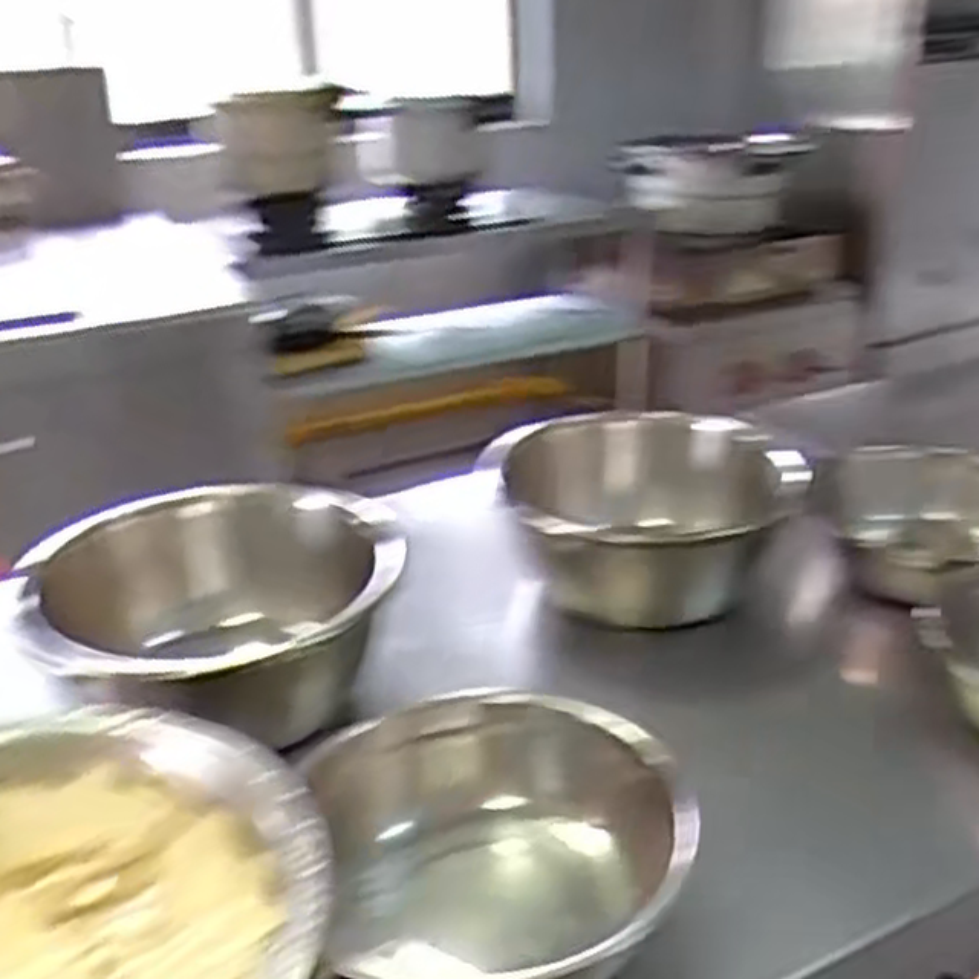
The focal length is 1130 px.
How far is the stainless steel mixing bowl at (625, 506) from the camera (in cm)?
115.7
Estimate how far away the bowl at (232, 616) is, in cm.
96.4
